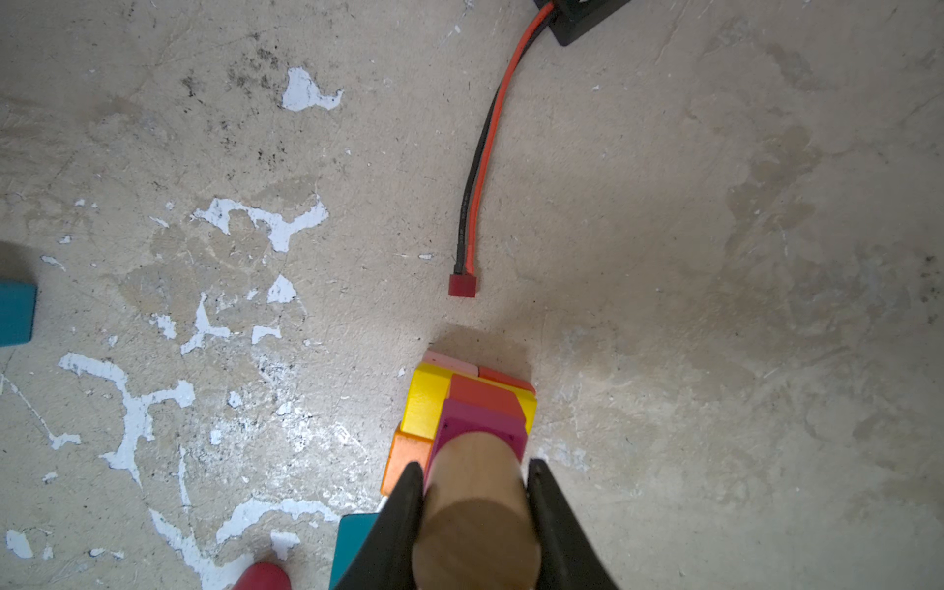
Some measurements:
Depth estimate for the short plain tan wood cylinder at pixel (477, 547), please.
6.9 centimetres
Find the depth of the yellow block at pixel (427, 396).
15.0 centimetres
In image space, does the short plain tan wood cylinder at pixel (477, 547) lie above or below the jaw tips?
below
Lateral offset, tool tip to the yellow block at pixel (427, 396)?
1.8 centimetres to the left
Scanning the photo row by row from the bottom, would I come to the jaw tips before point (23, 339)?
yes
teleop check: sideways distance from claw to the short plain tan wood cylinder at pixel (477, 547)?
0.2 centimetres to the right
